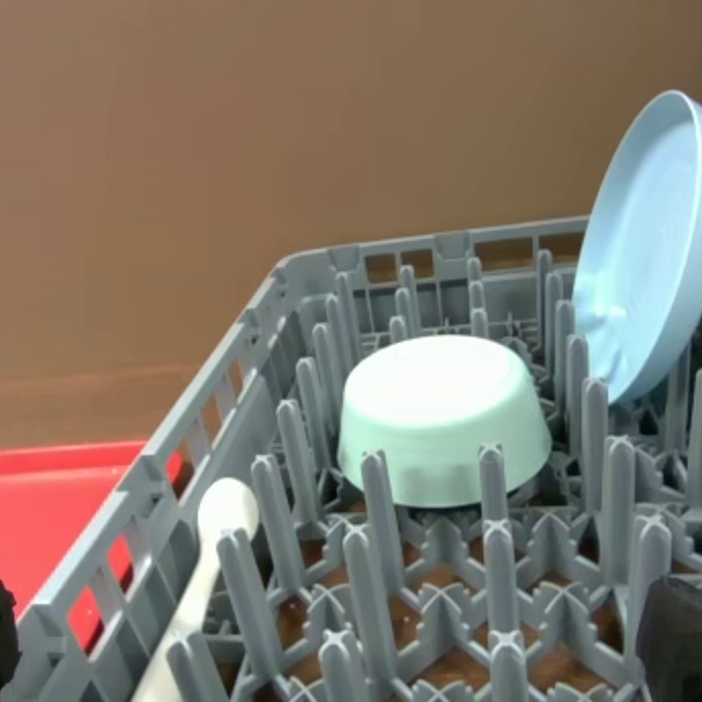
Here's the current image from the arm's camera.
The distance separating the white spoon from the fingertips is 11 inches.
